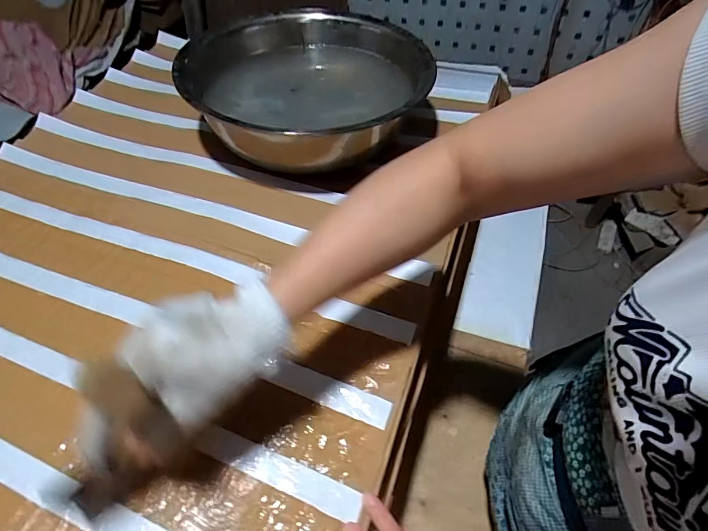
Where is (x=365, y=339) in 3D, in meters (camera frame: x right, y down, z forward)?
(0.011, 0.080, 0.448)

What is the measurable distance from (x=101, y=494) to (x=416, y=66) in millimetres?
656

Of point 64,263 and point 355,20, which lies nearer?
point 64,263

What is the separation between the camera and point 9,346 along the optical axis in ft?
1.38

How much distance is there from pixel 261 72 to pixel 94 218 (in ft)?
1.11

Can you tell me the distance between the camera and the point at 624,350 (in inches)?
9.72

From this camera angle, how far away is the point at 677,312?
22.2cm

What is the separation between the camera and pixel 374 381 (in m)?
0.42

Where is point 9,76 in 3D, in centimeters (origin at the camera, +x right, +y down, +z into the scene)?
(-120.7, -66.0, 141.2)

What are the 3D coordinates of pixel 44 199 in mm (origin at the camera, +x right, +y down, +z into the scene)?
(-442, -94, 571)

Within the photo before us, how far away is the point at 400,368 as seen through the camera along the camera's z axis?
42.6cm

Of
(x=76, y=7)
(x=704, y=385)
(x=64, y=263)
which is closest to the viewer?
(x=704, y=385)

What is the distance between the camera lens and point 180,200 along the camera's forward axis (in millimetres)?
562

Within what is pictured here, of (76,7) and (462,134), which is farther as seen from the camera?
(76,7)

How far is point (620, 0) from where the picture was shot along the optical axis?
0.45 metres

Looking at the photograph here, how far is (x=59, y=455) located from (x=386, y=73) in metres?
0.66

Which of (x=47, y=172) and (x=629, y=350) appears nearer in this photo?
(x=629, y=350)

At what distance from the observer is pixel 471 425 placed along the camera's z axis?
0.65 meters

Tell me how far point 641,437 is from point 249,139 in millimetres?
500

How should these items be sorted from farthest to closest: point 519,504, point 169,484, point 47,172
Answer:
point 47,172
point 519,504
point 169,484

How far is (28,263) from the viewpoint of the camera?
1.619ft

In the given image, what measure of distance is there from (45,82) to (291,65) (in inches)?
47.86

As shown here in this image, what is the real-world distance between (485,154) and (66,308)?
18.15 inches
